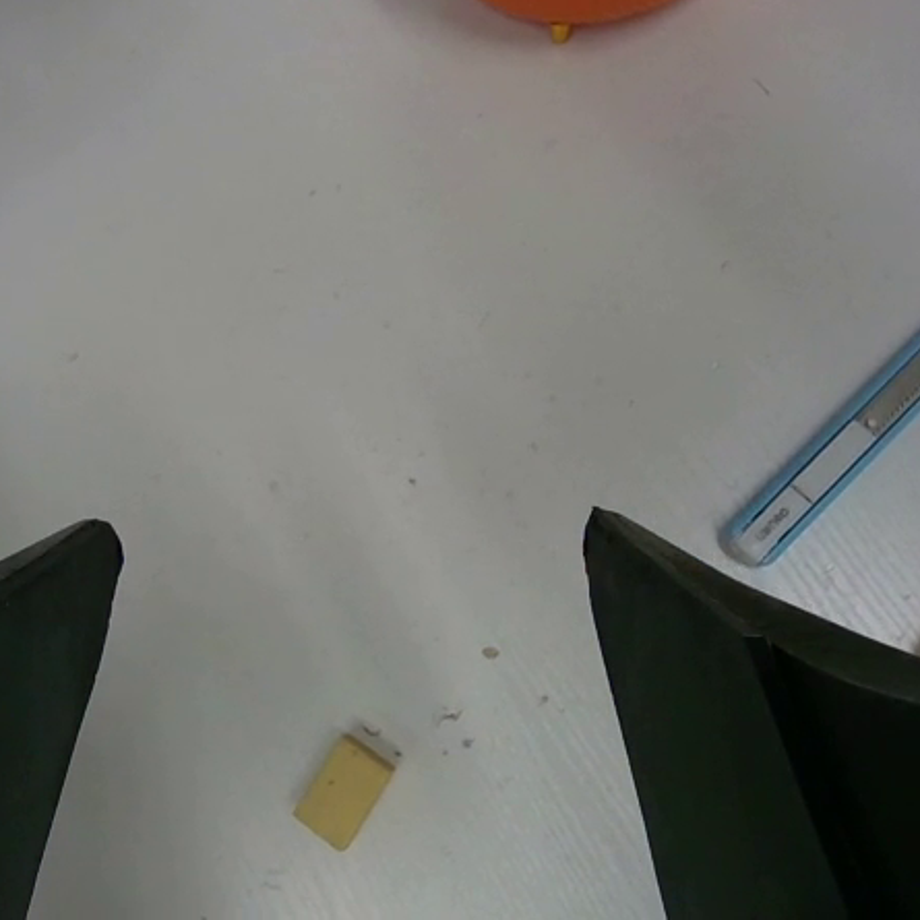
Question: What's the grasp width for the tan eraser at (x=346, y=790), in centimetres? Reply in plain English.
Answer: Edge to edge, the tan eraser at (x=346, y=790) spans 2.2 cm.

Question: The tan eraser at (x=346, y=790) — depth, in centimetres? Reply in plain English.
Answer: The z-distance from the camera to the tan eraser at (x=346, y=790) is 28.4 cm.

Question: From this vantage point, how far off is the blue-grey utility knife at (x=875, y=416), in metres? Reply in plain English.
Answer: Measured from the camera, the blue-grey utility knife at (x=875, y=416) is 0.283 m away.

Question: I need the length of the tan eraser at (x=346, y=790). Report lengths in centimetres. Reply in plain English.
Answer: End to end, the tan eraser at (x=346, y=790) spans about 3.3 cm.

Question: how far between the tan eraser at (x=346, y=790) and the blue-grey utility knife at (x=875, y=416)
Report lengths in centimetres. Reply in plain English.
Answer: The direct distance between the tan eraser at (x=346, y=790) and the blue-grey utility knife at (x=875, y=416) works out to 22.7 cm.

